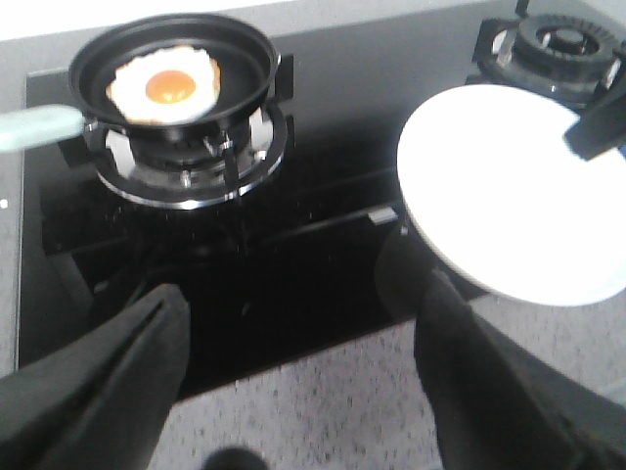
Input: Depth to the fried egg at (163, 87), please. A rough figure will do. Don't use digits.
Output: Thirty-nine centimetres.
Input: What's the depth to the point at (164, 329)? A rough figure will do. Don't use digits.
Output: Ten centimetres.
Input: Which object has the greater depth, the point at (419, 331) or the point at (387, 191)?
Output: The point at (387, 191).
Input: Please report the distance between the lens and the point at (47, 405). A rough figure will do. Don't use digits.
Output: Seven centimetres.
